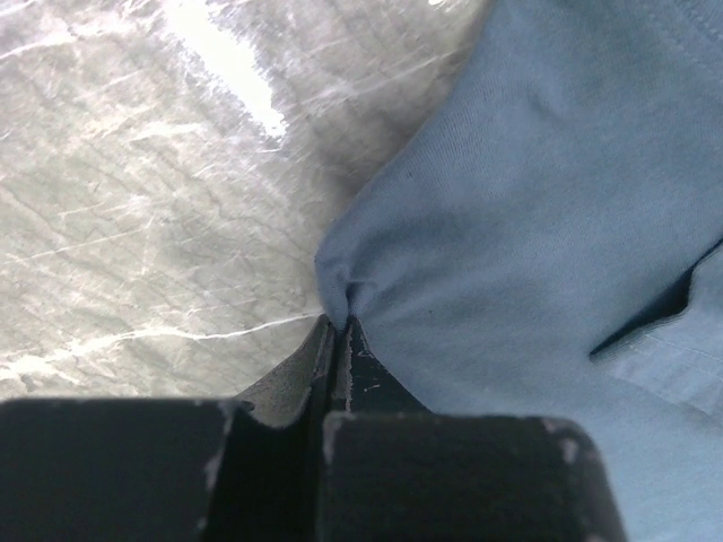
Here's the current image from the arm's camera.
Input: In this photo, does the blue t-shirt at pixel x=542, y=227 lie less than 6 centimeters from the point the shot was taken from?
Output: nope
